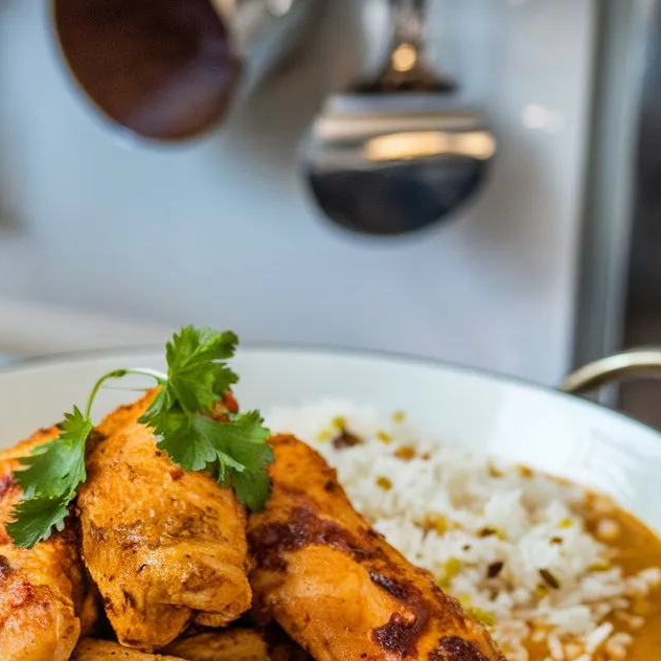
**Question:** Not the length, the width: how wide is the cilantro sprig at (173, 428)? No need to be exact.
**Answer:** 5 cm

